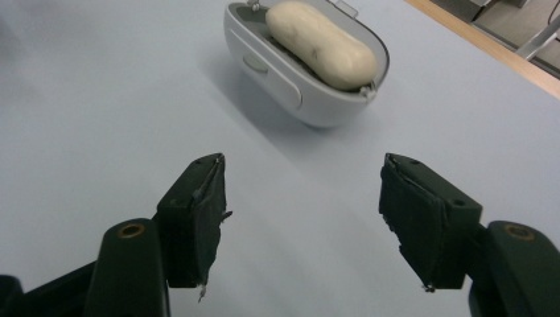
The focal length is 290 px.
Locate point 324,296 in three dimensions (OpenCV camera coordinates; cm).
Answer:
(2.7, 8.4, 17.4)

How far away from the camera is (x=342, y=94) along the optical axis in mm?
187

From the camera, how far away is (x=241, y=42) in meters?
0.20

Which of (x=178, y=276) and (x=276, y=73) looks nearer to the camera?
(x=178, y=276)

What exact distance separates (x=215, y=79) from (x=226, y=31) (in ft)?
0.17

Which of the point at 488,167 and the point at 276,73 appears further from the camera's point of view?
the point at 488,167

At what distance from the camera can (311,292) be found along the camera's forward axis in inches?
6.87

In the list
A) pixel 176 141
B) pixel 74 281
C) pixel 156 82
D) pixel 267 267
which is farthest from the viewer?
pixel 156 82

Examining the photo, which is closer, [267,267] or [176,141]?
[267,267]

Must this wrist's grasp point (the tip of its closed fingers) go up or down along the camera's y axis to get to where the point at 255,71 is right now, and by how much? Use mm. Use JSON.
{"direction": "up", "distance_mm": 67}

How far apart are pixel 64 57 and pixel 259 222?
0.23m

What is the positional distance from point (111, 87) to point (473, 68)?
1.101 ft

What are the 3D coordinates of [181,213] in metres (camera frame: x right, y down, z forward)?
(-0.023, 0.013, 0.068)

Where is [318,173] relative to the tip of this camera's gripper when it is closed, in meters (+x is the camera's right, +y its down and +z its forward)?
(0.020, 0.005, 0.101)

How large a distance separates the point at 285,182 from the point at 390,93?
0.13 metres

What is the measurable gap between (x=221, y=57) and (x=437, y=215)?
23.8 centimetres

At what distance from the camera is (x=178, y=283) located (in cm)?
7.2

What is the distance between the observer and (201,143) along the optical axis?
0.22m

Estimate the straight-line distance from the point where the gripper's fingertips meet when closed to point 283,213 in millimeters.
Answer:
91

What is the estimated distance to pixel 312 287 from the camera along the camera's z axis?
17.6 centimetres

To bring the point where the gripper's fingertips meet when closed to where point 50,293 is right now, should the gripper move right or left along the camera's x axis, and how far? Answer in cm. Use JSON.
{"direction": "left", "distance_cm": 5.5}

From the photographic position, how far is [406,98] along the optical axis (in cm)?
25.6

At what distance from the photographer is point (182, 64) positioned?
25.6 centimetres

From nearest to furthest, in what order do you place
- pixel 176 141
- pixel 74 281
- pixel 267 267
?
pixel 74 281 → pixel 267 267 → pixel 176 141

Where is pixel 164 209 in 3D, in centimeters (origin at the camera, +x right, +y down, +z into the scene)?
(-2.7, 1.2, 6.8)

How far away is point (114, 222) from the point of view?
187mm

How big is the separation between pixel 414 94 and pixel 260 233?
185mm
